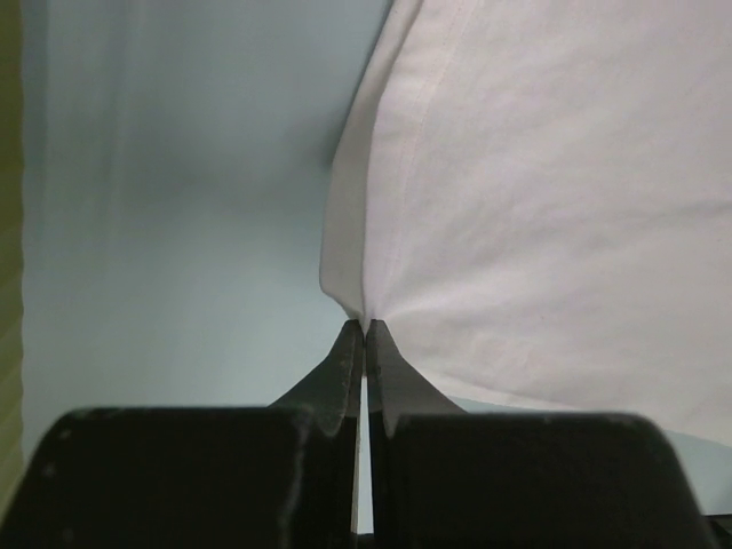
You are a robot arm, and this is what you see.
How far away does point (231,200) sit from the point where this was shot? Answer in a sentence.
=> Looking through the camera, point (231,200) is about 6.9 inches away.
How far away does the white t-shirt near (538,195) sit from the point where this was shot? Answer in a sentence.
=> Looking through the camera, the white t-shirt near (538,195) is about 8.0 inches away.
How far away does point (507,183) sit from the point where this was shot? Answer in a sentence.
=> Looking through the camera, point (507,183) is about 7.7 inches away.
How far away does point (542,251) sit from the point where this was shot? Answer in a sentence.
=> Looking through the camera, point (542,251) is about 8.5 inches away.
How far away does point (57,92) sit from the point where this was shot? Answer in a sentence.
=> Looking through the camera, point (57,92) is about 5.8 inches away.
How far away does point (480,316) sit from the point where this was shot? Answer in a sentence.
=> Looking through the camera, point (480,316) is about 9.0 inches away.
